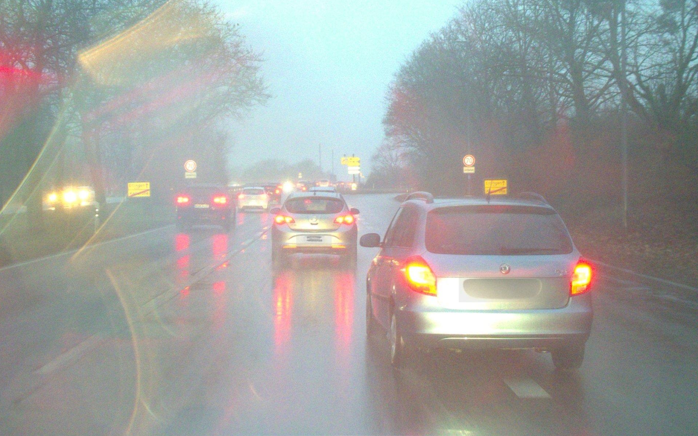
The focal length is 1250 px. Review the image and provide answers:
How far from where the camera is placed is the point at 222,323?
1997 inches

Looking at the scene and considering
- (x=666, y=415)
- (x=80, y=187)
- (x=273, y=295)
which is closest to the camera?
(x=666, y=415)

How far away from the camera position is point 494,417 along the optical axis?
30.5 feet

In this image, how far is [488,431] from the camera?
9.27 m

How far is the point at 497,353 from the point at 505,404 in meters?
0.38

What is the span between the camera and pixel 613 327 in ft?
30.7

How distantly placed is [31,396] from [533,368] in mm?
3657

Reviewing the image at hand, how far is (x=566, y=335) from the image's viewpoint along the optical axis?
9336 millimetres

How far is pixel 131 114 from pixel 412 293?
42238mm

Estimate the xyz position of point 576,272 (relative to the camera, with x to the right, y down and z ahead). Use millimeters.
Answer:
(1705, 405, 9401)

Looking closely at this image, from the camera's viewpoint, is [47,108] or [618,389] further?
[47,108]

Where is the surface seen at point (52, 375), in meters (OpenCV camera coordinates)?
(-2.37, 1.26, 10.03)

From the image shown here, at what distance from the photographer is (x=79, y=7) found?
3349cm

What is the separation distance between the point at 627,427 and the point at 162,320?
139 ft

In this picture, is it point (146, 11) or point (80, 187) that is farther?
point (80, 187)

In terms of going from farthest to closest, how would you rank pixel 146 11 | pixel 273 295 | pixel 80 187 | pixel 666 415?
1. pixel 80 187
2. pixel 146 11
3. pixel 273 295
4. pixel 666 415

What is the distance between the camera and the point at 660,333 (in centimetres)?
938

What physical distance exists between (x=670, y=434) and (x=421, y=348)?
192cm

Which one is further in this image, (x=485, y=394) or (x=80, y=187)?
(x=80, y=187)

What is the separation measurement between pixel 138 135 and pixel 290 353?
27.4 metres

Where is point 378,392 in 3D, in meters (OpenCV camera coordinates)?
(0.22, 1.29, 9.30)

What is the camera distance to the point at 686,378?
9250 millimetres

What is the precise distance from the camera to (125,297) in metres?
50.3
